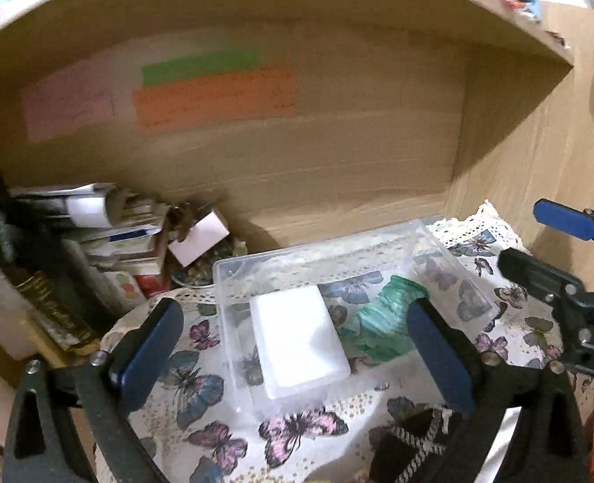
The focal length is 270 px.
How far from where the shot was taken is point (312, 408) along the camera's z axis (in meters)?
0.22

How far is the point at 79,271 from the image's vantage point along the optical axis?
0.683 feet

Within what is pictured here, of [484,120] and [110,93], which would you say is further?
[484,120]

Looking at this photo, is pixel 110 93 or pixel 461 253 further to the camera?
pixel 461 253

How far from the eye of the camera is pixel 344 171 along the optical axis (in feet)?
1.32

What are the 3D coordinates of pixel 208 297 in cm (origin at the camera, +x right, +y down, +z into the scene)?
(-10.4, 6.7, 30.6)

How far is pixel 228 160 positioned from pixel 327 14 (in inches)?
9.01

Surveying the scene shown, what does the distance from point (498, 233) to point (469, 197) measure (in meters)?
0.10

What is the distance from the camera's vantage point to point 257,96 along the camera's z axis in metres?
0.30

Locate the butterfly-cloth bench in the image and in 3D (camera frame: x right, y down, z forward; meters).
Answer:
[207, 394], at (-0.088, 0.154, 0.230)

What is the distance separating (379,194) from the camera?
446 mm

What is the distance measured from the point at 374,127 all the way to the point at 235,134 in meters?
0.20

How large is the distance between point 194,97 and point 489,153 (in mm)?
463

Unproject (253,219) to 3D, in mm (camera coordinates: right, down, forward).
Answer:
(-65, -32, 402)

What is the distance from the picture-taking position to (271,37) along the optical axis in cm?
25.7

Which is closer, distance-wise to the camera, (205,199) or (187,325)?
(187,325)

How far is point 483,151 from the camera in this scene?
37.1cm

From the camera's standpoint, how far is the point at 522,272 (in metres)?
0.11
